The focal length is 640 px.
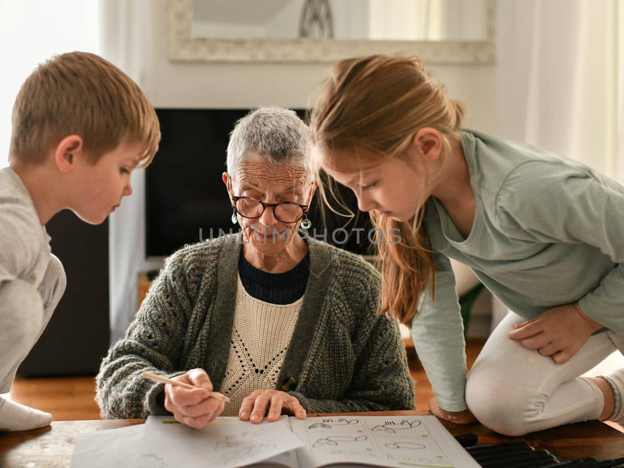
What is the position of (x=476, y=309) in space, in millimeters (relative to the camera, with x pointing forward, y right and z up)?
(3712, 951, -440)

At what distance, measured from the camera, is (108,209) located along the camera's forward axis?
91 centimetres

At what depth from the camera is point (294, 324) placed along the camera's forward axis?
133cm

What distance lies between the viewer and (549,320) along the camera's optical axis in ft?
3.80

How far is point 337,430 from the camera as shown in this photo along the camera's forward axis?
0.96 metres

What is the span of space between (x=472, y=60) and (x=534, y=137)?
62 centimetres

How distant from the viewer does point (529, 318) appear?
48.7 inches

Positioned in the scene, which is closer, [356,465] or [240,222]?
[356,465]

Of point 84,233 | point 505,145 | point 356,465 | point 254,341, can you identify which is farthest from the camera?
point 84,233

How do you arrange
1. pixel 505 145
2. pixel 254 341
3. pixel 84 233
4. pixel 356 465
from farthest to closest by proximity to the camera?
pixel 84 233, pixel 254 341, pixel 505 145, pixel 356 465

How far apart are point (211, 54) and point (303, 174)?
7.76 feet

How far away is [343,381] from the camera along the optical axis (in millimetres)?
1295

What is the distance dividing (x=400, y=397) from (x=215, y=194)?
7.66 ft

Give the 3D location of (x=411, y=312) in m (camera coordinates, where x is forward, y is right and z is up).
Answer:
(1.21, 0.19, -0.15)

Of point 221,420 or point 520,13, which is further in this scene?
point 520,13

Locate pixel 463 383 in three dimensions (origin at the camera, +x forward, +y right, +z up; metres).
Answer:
(1.14, 0.27, -0.27)

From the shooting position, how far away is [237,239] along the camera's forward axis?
1.41 metres

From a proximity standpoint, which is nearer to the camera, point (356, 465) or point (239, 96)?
point (356, 465)

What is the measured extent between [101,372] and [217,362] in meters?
0.22

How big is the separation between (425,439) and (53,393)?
2280 mm

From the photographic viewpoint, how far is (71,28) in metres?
3.35

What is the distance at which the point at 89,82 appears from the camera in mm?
854

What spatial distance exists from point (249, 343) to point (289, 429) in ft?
1.25
